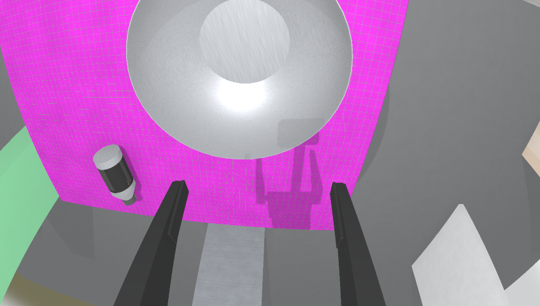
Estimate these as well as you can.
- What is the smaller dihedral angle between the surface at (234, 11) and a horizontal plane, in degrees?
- ~0°.
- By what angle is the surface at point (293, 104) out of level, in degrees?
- ~52°.
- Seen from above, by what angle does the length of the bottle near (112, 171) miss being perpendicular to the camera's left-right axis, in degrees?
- ~5°.
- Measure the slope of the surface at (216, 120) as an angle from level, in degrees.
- ~53°.
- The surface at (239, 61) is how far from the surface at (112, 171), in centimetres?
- ~30 centimeters.
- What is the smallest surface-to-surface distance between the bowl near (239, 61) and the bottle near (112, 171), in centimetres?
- ~18 centimeters.
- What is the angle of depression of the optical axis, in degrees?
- ~52°.
